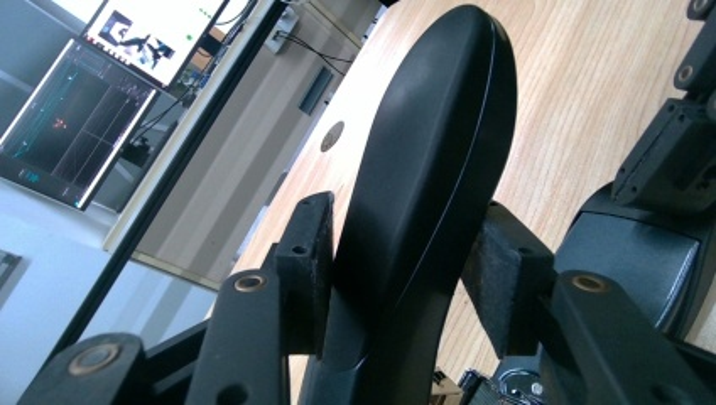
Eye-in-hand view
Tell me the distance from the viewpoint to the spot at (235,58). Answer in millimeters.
1142 mm.

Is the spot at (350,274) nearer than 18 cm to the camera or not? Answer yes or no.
Yes.

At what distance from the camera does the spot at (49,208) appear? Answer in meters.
1.382 m.

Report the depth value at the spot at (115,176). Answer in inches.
72.8 in.

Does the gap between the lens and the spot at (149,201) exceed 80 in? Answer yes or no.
No.

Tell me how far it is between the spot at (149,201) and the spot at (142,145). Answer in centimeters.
94.5 cm.

